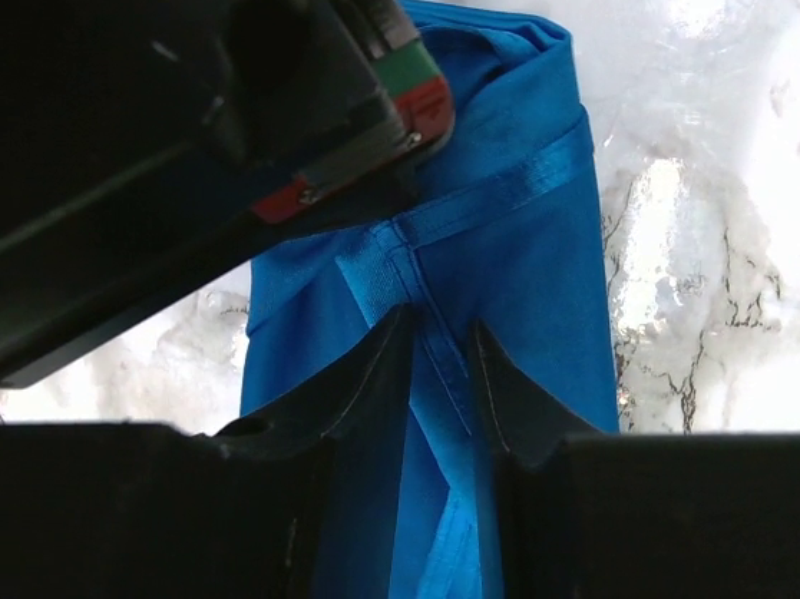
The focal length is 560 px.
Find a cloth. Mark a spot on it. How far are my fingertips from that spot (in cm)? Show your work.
Where the fingertips would meet: at (435, 332), depth ≈ 14.9 cm
Cloth: at (499, 247), depth ≈ 13.7 cm
Ahead = object depth − fingertip depth = 13.7 − 14.9 = -1.2 cm
Right of the fingertips ≈ 1.6 cm
Down from the fingertips ≈ -2.2 cm
Total distance = √(ahead² + right² + down²) = √((-1.2)² + 1.6² + (-2.2)²) = 3.0 cm
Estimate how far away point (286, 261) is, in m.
0.15
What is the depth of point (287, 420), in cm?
7.9
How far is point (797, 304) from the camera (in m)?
0.15
